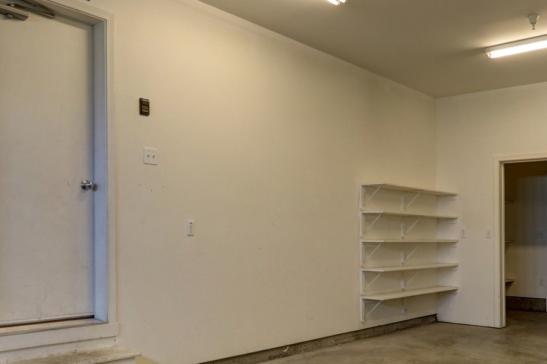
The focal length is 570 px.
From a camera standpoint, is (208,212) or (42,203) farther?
(208,212)

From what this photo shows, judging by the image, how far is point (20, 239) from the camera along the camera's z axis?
3.62 m

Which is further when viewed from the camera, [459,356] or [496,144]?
[496,144]

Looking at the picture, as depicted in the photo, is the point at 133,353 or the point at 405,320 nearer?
the point at 133,353

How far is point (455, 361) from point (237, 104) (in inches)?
115

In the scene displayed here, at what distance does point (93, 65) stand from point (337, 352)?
10.8ft

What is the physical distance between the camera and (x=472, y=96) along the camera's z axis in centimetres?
731

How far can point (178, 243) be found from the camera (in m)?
4.32

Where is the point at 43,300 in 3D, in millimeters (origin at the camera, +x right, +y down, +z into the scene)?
(-1492, 780, 3689)

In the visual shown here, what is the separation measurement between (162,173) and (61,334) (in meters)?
1.35

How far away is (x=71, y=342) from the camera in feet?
11.8

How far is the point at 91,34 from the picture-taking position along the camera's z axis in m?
4.15

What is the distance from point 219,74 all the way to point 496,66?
3156 millimetres

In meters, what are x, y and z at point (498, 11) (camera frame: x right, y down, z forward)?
(1.83, -1.36, 4.78)

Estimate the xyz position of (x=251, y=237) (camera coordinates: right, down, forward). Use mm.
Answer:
(-187, 490, 4911)

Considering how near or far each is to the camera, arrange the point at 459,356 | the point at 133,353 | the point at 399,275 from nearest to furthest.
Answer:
the point at 133,353
the point at 459,356
the point at 399,275

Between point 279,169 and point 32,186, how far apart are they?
7.31 ft

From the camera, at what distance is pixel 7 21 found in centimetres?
375

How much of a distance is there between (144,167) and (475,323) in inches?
190

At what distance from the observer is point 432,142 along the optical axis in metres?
7.48

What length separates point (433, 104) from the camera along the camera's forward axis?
7.58m

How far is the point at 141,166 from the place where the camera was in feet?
13.6

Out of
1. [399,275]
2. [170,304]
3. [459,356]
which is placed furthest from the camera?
[399,275]
